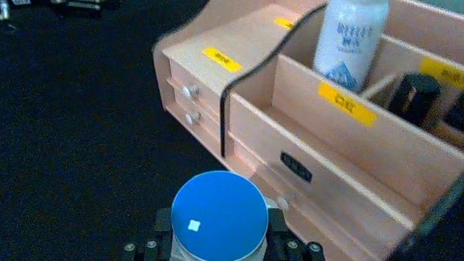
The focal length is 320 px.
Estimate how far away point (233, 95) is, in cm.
26.8
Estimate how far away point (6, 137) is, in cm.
37.2
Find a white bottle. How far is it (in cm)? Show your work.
Pixel: (357, 10)
Endpoints: (328, 5), (384, 24)
Apparent size = √((384 - 328)² + (24 - 5)²) = 59 px
Physical size ≈ 4.1 cm
Distance from the camera = focal length × physical size / apparent size = 320 × 4.1 / 59 = 22.2 cm
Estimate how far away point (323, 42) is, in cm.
25.1
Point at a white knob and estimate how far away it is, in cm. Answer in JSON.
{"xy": [192, 90], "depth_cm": 31.7}
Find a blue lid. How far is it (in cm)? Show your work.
Pixel: (234, 226)
Endpoints: (172, 216), (267, 216)
Apparent size = 267 - 172 = 95 px
Physical size ≈ 4.5 cm
Distance from the camera = focal length × physical size / apparent size = 320 × 4.5 / 95 = 15.2 cm
